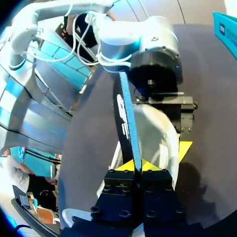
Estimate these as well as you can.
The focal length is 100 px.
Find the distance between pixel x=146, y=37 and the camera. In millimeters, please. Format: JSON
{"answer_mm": 175}
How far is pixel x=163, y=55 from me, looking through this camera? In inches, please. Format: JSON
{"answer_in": 4.2}
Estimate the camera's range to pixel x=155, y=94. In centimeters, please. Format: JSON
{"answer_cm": 16.2}
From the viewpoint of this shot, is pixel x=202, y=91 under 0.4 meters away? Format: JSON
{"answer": true}
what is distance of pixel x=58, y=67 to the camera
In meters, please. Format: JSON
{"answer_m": 1.750}
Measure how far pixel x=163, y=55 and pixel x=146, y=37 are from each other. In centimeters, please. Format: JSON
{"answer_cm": 12.1}
